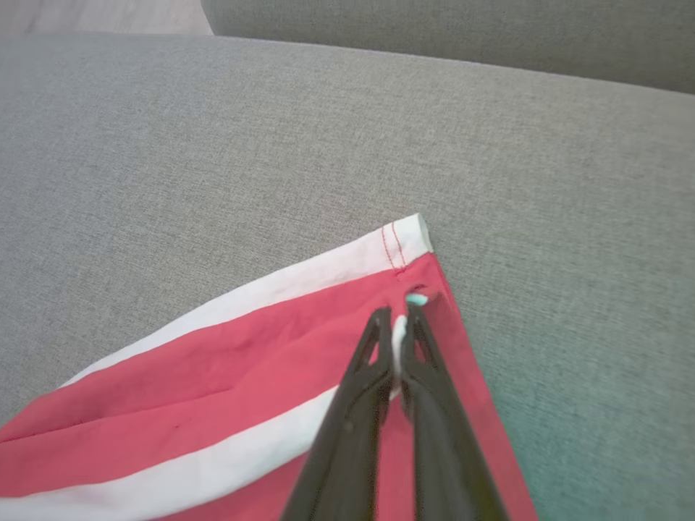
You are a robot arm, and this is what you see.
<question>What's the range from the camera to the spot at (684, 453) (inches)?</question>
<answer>4.1 in.</answer>
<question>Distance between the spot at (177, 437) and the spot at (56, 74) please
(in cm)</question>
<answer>32.4 cm.</answer>
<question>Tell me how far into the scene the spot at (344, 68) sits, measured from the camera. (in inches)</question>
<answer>8.5 in.</answer>
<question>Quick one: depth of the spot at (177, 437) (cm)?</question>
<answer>14.7 cm.</answer>
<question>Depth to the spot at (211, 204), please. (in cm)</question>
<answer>21.0 cm.</answer>
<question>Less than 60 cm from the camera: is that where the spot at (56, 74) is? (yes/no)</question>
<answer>Yes.</answer>
